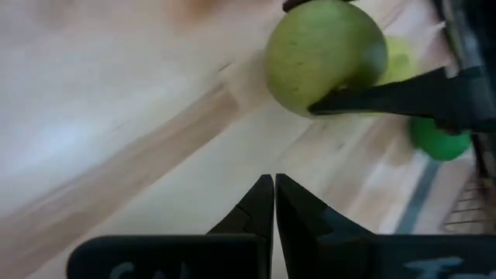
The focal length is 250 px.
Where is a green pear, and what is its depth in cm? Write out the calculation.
Position in the image: (326, 54)
Edges: (267, 80), (376, 24)
Span in pixels = √((376 - 267)² + (80 - 24)²) = 123 px
True span ≈ 7.1 cm
Distance = focal length · true span / span in pixels = 250 · 7.1 / 123 = 14.4 cm
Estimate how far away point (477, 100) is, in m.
0.104
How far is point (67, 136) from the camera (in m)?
0.135
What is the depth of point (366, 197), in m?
0.256
